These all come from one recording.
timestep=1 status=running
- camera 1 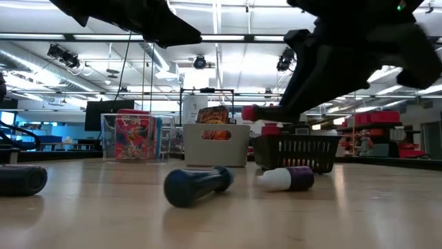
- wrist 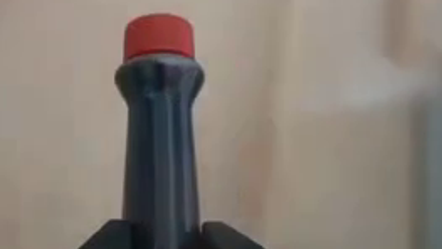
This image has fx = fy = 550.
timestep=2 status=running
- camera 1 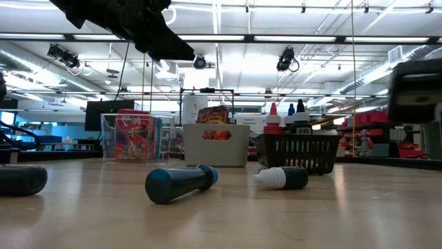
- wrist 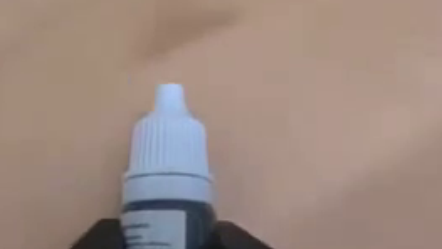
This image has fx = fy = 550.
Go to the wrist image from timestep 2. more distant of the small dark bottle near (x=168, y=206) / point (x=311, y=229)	point (x=311, y=229)
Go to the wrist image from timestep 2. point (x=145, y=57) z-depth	12 cm
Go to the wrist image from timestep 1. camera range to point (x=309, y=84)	27 cm
